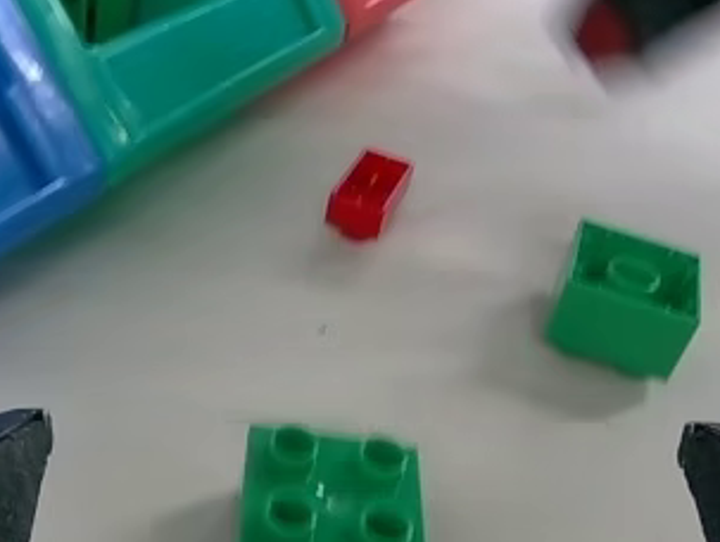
the surface at column 614, row 376 to the surface at column 248, row 493 dist: 0.112m
camera range to the surface at column 519, row 345: 0.237m
dist the surface at column 34, row 222 to the surface at column 673, row 391: 0.155m
farthest of the surface at column 248, row 493 and the surface at column 364, row 179: the surface at column 364, row 179
depth order the surface at column 614, row 376 vs the surface at column 34, row 222 - farther: the surface at column 614, row 376
